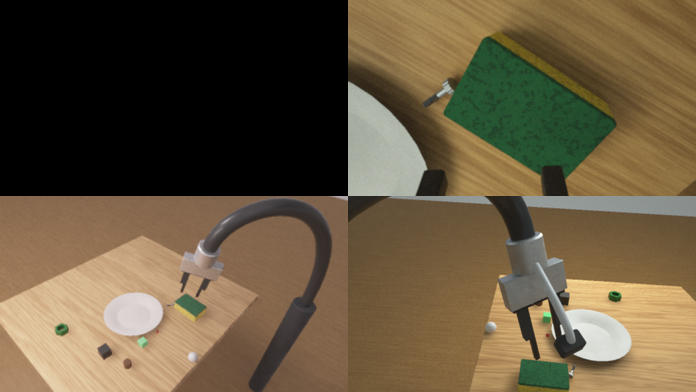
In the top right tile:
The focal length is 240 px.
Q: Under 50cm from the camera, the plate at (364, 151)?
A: Yes.
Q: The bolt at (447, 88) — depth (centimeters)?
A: ~19.3cm.
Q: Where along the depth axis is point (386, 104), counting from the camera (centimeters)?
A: ~22.5cm.
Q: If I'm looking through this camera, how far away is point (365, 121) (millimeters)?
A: ~231mm.
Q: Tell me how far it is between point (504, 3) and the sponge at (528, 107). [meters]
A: ~0.080m.
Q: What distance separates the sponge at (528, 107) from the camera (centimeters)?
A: ~16.5cm.
